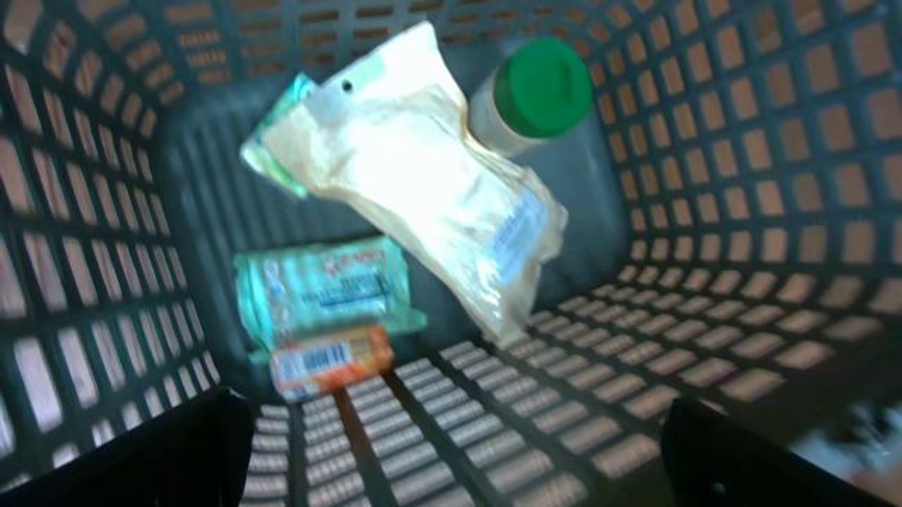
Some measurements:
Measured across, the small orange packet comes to 3.7 cm.
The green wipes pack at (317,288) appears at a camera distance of 32.3 cm.
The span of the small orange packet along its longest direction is 7.4 cm.
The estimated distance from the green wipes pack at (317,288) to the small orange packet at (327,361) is 5.7 cm.
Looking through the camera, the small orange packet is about 29.1 cm away.
